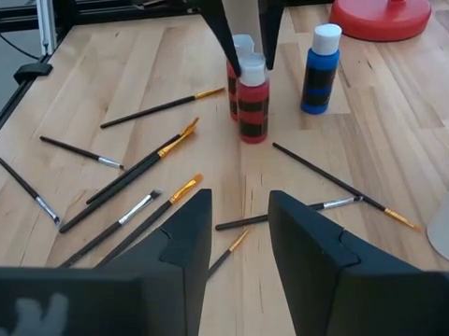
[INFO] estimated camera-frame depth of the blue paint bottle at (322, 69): 32.6 cm
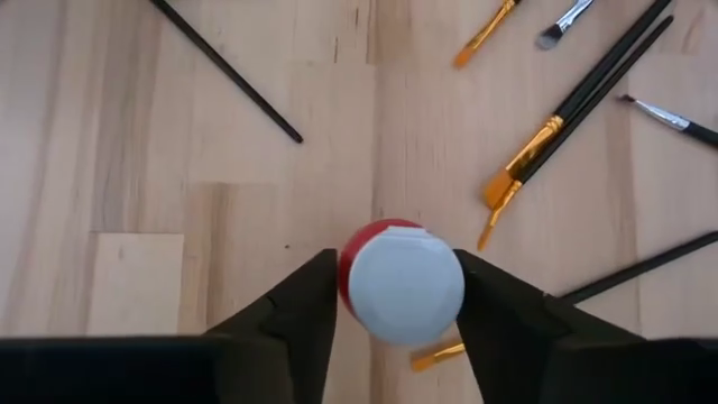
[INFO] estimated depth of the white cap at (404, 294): 8.2 cm
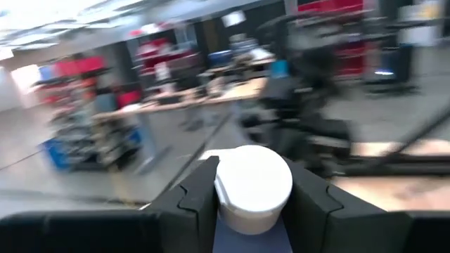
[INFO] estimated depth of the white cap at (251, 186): 7.9 cm
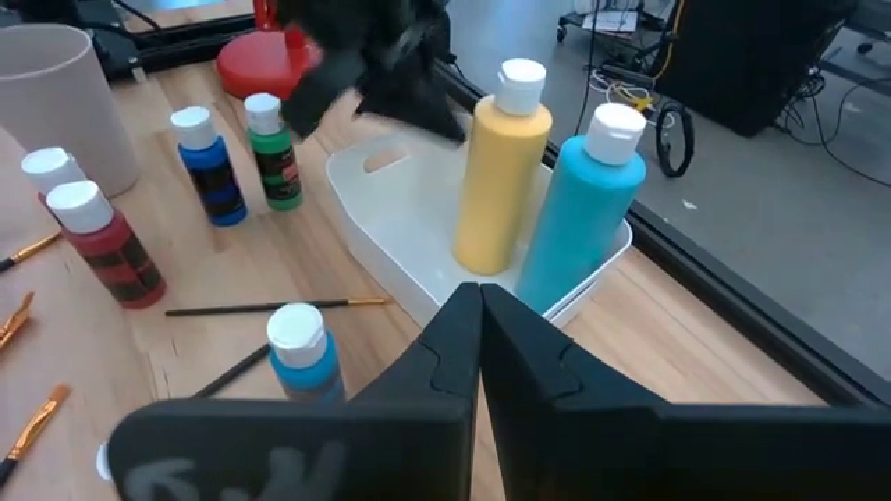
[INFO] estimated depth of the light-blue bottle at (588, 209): 25.9 cm
